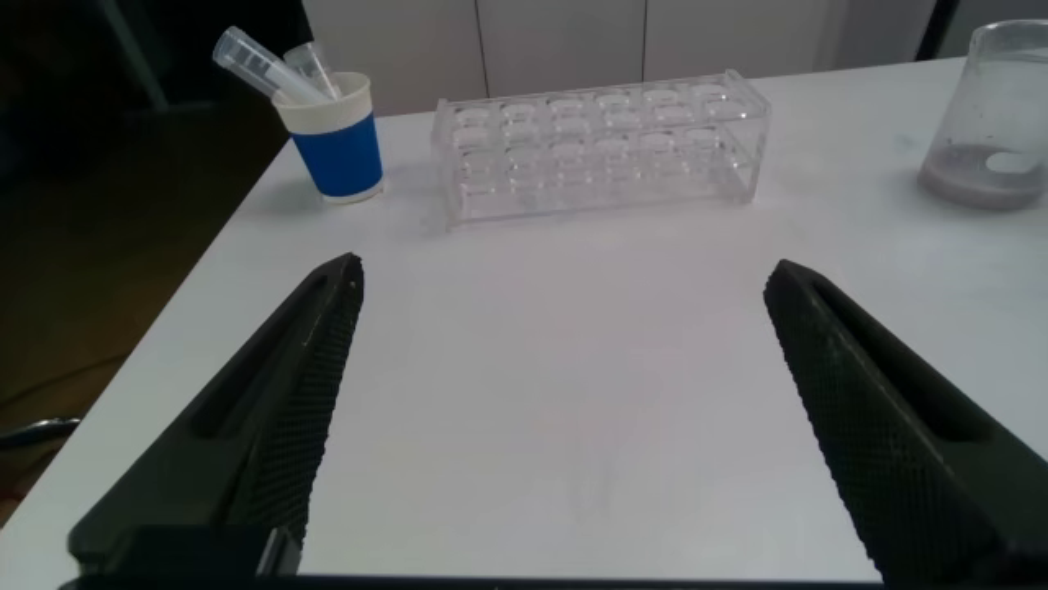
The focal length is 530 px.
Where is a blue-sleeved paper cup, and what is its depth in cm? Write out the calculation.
Position in the image: (333, 125)
Edge pixels: (325, 104), (357, 200)
Span in the image = sqrt((357 - 325)^2 + (200 - 104)^2) = 101 px
Real span ≈ 8.6 cm
Depth = focal length * real span / span in the image = 530 * 8.6 / 101 = 45.1 cm
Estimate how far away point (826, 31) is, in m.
1.02
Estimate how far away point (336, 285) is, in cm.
10.4
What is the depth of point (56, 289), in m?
1.83
